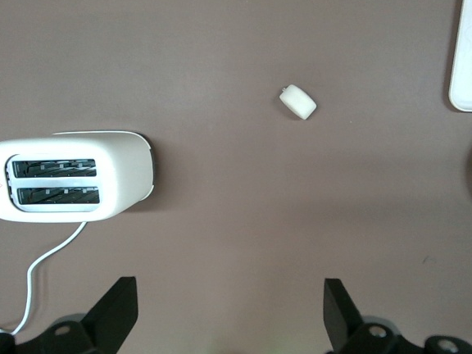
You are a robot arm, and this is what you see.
How long is the bun at its longest point?
69 mm
Would the bun go between two walls 20 mm apart?
no
I want to know how far the toaster is from the camera.
475 mm
Depth of the bun from the viewer?
558 mm
